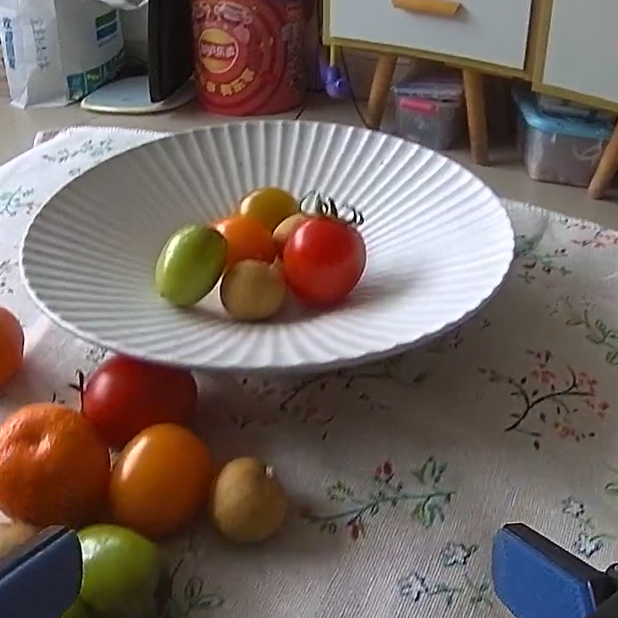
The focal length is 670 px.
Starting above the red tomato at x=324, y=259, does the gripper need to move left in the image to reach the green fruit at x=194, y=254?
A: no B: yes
B
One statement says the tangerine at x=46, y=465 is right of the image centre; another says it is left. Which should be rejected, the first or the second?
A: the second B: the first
B
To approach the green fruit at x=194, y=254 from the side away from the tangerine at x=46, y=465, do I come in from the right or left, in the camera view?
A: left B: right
B
